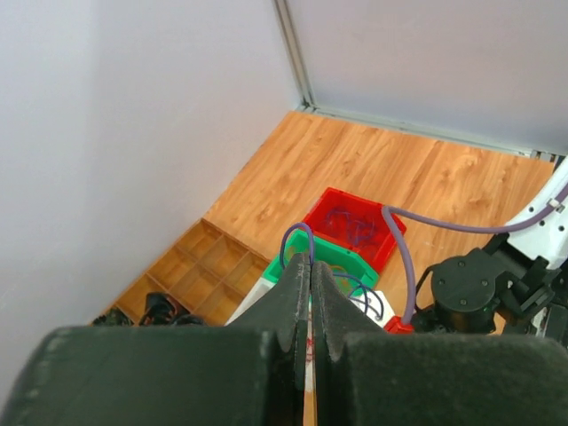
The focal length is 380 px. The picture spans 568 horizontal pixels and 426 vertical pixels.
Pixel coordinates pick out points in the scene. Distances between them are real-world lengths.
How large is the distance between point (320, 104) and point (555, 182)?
87.2 centimetres

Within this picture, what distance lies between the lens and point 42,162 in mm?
648

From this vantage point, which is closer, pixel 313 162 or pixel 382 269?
pixel 382 269

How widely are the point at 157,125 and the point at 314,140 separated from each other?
417 millimetres

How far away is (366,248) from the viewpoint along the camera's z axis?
0.78 meters

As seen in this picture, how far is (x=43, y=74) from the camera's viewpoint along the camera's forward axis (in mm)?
612

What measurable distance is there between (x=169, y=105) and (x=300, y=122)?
1.343ft

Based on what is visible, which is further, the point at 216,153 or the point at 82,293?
the point at 216,153

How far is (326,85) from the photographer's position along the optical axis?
1.10 meters

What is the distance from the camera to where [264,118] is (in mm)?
1066

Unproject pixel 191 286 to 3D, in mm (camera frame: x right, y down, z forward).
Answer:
(-197, 157, 837)

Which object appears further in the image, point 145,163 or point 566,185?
point 145,163

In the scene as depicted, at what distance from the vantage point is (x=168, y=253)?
0.89 m

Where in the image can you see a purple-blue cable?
(311, 240)

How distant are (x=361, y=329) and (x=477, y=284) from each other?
31.9 cm

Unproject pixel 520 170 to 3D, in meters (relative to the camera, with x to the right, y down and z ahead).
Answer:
(0.516, -0.092, 0.796)

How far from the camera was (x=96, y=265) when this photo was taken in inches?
30.69

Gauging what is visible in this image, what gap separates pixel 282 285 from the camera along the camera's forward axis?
4.28 inches
